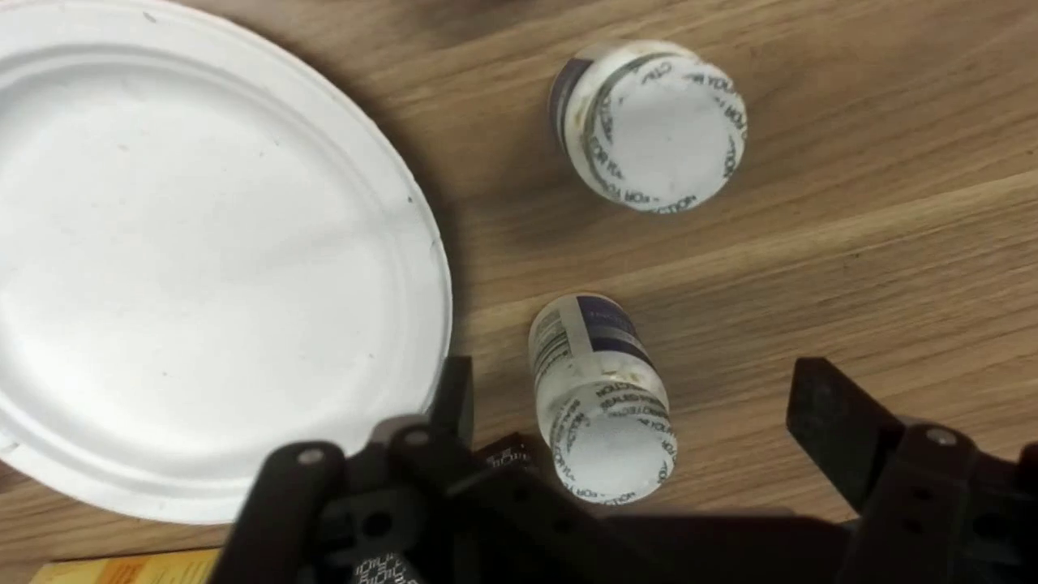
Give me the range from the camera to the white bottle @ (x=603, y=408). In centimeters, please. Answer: 18.7 cm
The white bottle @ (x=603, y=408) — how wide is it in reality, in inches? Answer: 1.7 in
